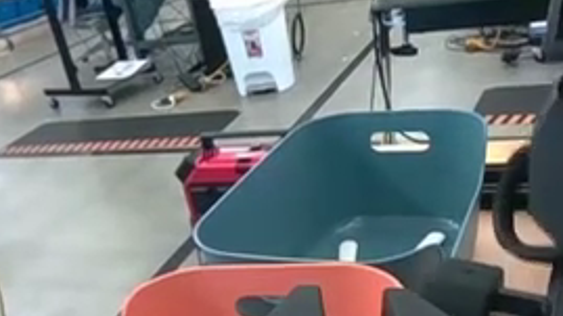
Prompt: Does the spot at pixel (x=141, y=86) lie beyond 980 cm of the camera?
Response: nope

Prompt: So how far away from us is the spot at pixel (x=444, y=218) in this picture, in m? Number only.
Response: 0.665

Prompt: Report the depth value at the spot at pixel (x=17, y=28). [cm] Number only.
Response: 660.2

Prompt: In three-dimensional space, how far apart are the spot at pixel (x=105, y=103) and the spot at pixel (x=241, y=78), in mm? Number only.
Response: 1021

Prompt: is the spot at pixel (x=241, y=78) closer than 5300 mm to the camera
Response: yep

